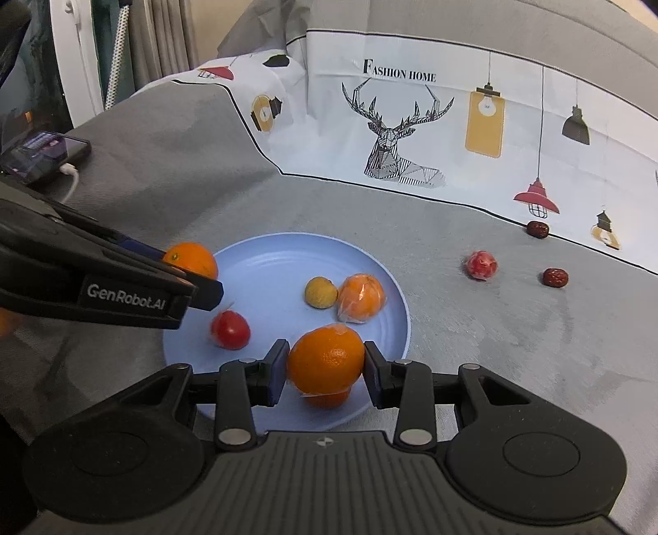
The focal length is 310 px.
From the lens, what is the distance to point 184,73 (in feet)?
1.241

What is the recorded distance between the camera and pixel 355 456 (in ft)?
0.171

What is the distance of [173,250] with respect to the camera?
169mm

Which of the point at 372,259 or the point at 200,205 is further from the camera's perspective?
the point at 200,205

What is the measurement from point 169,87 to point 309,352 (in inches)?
16.38

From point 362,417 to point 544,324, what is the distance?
0.657 feet

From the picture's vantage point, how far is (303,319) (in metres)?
0.257

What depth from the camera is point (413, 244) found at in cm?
33.3

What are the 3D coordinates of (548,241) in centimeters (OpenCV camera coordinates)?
(29.4, -4.6, 33.0)

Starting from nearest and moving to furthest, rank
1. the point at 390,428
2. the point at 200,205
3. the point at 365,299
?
the point at 390,428
the point at 365,299
the point at 200,205

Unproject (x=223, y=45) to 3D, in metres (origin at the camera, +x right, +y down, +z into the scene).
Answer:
(-0.253, -0.561, 0.561)

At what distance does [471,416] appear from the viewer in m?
0.068

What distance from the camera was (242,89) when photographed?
37.8 centimetres

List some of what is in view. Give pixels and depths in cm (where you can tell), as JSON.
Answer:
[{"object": "red fruit", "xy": [230, 329], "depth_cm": 22.5}, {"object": "phone", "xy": [45, 154]}]

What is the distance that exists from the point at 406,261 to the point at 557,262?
0.203 m

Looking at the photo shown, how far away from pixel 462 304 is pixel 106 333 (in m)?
0.338

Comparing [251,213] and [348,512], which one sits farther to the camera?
[251,213]

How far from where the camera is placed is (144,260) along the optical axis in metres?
0.094
